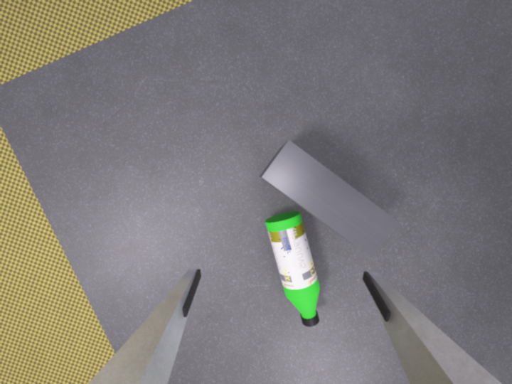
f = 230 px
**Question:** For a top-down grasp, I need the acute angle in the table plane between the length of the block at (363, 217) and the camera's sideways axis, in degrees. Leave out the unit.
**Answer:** 36

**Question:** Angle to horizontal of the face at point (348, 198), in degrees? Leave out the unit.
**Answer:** 0

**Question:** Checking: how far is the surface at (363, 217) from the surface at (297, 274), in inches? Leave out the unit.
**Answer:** 5.3

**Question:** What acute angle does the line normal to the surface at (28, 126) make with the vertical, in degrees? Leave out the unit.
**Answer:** 0

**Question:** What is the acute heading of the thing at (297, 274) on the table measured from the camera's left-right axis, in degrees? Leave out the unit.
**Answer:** 74

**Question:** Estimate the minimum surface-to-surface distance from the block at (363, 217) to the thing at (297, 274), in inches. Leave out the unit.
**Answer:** 0.3

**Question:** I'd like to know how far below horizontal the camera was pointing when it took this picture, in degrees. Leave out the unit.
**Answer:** 86

